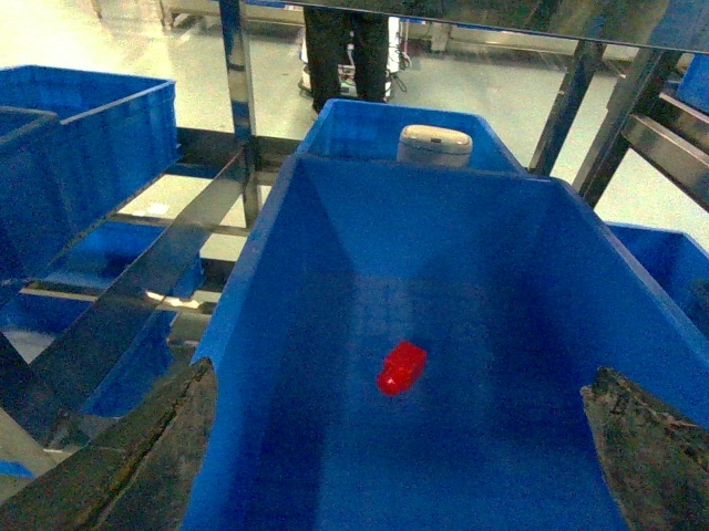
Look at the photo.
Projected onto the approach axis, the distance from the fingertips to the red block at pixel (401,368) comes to 0.276 meters.
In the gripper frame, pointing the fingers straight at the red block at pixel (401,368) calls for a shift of 0.029 meters to the right and 0.245 meters down.
